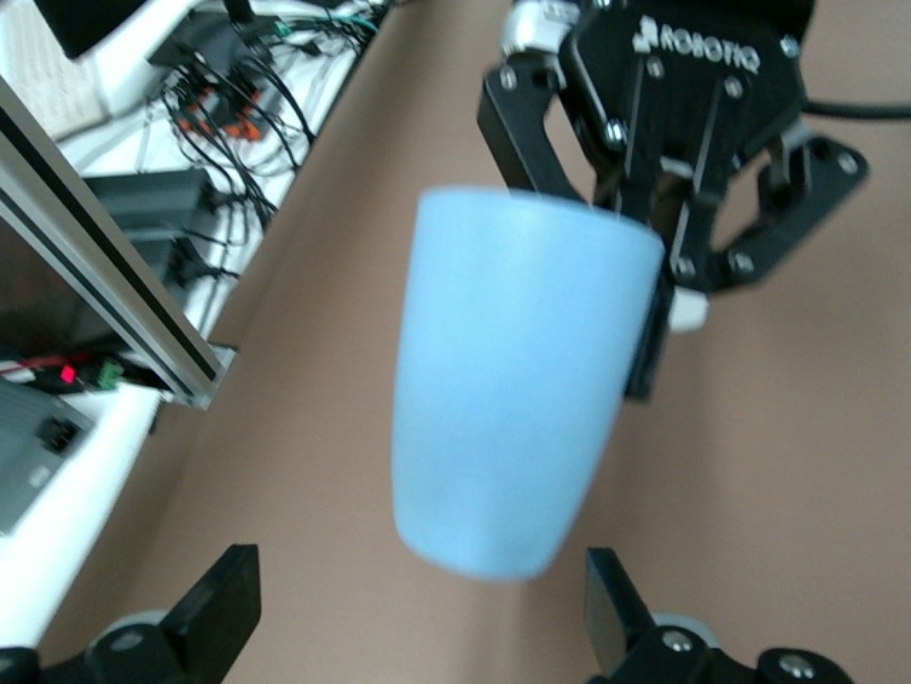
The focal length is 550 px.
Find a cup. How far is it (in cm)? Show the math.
Pixel: (506, 376)
Edges: (471, 575), (547, 196)
Apparent size = √((547 - 471)² + (575 - 196)²) = 387 px
Real size ≈ 12.1 cm
Distance from the camera = focal length × real size / apparent size = 550 × 12.1 / 387 = 17.2 cm
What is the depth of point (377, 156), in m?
0.753
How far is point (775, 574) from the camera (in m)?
0.448
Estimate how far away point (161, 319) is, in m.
0.465
